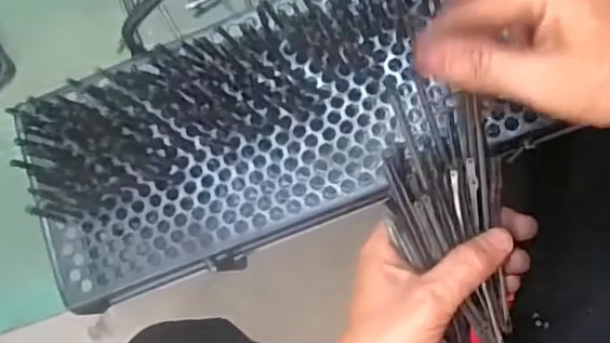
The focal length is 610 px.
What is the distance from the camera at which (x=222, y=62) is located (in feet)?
1.291

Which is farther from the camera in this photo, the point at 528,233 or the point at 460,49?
the point at 528,233

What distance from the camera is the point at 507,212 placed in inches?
12.30

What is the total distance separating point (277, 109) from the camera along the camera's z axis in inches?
15.21

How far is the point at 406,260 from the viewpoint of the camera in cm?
31.4

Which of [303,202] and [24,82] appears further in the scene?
[24,82]

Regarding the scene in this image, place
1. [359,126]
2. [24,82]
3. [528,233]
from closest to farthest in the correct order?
1. [528,233]
2. [359,126]
3. [24,82]

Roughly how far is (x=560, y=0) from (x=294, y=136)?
0.611 ft

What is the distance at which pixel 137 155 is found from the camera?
402mm

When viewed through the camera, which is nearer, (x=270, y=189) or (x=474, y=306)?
(x=474, y=306)

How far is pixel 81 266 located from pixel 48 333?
2.710 ft

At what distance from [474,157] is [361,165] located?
80mm

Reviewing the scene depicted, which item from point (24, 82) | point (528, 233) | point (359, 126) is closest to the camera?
point (528, 233)

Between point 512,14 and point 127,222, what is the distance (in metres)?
0.266

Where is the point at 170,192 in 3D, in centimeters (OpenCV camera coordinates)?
(-8.3, 1.3, 39.6)

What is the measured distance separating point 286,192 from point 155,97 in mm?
104

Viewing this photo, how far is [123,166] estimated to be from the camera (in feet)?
1.319

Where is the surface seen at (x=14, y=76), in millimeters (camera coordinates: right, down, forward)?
(-234, -78, 532)

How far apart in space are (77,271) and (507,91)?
0.949 ft

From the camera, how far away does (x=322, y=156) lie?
1.234ft

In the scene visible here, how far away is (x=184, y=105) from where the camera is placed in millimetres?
399

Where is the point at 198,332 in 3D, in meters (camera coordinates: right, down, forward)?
(-0.109, 0.170, 0.657)

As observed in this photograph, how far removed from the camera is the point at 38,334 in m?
1.140
